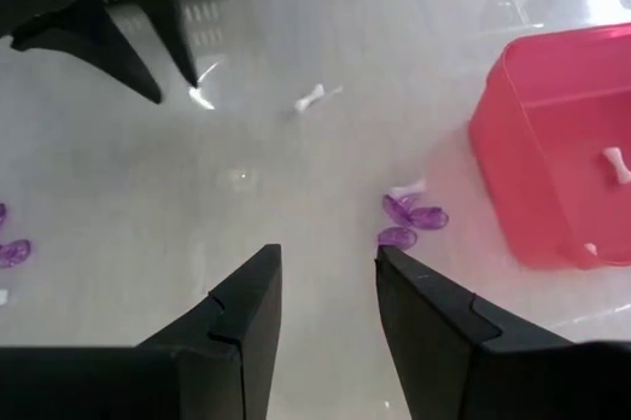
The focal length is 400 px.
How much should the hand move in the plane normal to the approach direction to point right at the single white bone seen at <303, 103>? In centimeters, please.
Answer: Left 0.9 centimeters, up 2.3 centimeters.
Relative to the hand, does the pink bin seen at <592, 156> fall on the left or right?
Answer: Right.
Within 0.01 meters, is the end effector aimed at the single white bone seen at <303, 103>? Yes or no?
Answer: No.
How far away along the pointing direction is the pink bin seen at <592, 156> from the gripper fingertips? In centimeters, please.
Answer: 15.6 centimeters.
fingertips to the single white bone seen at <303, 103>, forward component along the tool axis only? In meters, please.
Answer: 0.184 meters.
